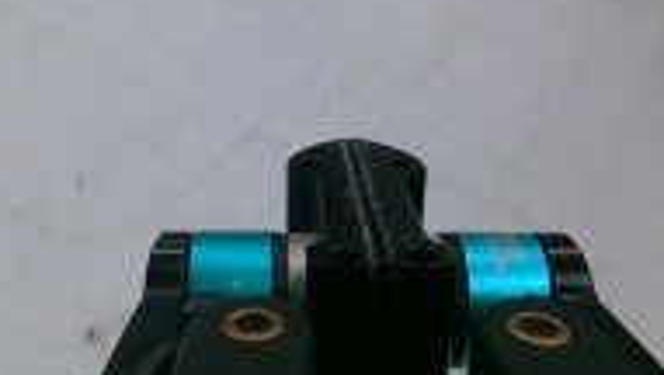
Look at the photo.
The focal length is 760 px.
Q: Estimate the real-world distance between the point at <540, 85> and the point at <137, 206>. Give it in centimeters.
A: 17.4
Q: Estimate the camera's range to the point at <540, 85>. Give it in centimeters.
A: 31.5
Q: Between the point at <172, 331> and the point at <137, 206>, which is nearer the lens?
A: point at <172, 331>
